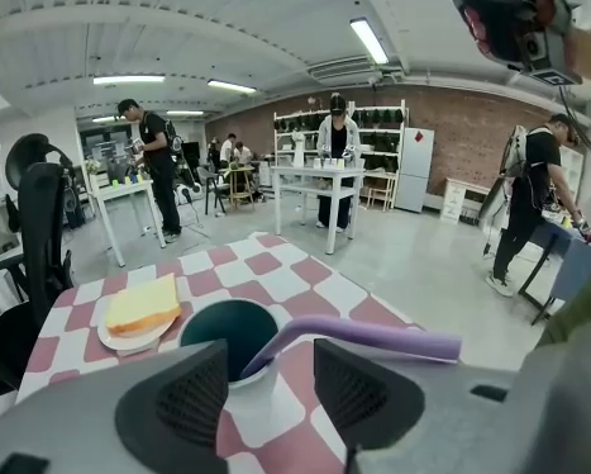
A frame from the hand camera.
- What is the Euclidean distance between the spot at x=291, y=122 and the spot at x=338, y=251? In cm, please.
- approx 356cm
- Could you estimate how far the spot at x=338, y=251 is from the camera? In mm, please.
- It's roughly 1932mm from the lens.
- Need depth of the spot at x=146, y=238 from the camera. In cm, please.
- The spot at x=146, y=238 sits about 194cm away.
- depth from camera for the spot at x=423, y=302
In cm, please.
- The camera is 131cm from the spot at x=423, y=302.
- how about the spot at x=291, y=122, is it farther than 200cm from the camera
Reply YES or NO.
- YES
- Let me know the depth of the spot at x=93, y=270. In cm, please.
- Estimated at 126cm.
